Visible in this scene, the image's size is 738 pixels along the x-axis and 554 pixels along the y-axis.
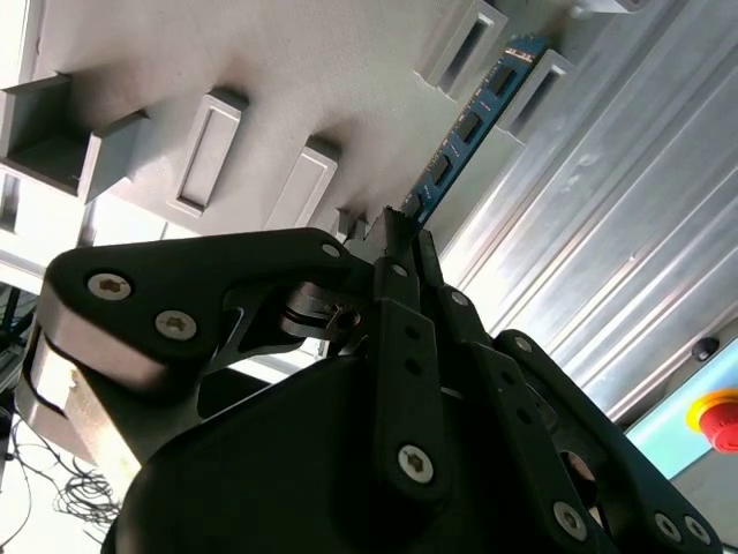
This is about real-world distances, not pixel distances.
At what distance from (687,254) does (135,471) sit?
29.1cm

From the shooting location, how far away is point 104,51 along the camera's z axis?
19.6 cm

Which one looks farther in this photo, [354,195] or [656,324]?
[656,324]

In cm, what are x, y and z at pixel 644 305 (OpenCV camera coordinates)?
(16.8, 1.9, 27.5)

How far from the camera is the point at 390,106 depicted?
0.209m

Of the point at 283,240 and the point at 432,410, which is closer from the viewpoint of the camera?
the point at 432,410

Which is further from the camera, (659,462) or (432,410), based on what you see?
(659,462)

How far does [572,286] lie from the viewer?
0.268 m

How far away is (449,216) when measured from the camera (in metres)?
0.240

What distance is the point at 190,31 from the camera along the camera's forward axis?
0.630 feet

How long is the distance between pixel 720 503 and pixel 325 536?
40.1 cm

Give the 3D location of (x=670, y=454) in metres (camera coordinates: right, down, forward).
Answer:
(0.200, 0.119, 0.297)

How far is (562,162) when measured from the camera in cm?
22.9

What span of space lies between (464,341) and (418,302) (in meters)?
0.015

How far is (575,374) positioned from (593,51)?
0.200 m

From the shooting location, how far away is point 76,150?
0.693ft

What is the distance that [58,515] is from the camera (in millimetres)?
1593

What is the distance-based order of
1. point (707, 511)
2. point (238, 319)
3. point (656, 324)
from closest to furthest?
point (238, 319)
point (656, 324)
point (707, 511)

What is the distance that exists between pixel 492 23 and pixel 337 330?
13.3 cm

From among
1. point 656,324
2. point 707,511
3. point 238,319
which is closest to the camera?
point 238,319

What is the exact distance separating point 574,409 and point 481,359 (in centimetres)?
2.8

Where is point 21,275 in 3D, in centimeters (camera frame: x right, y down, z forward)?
(-20.1, 0.1, 26.2)

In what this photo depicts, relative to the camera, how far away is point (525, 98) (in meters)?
0.187
